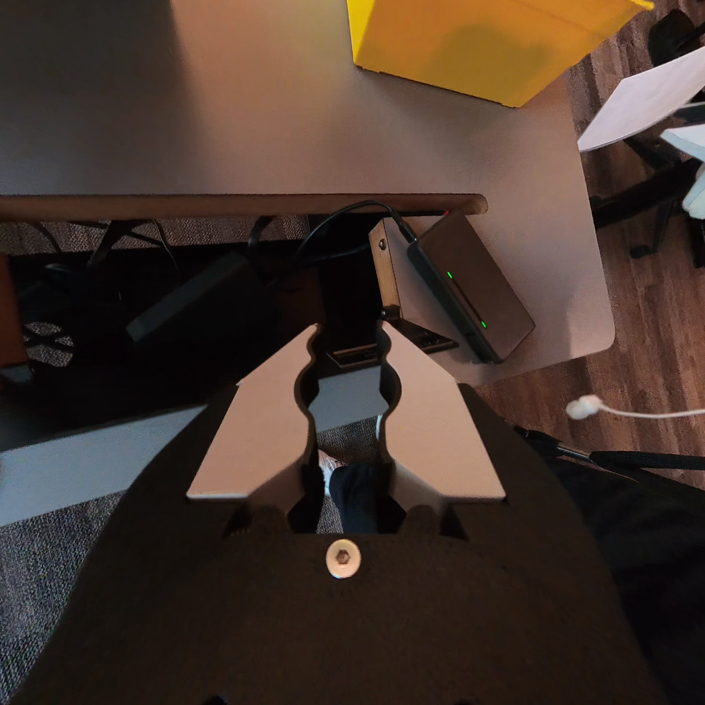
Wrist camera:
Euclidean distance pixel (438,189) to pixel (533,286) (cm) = 14
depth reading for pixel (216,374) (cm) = 20
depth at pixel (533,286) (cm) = 30
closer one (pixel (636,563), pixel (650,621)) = pixel (650,621)
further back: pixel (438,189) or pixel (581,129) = pixel (581,129)
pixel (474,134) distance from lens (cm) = 29
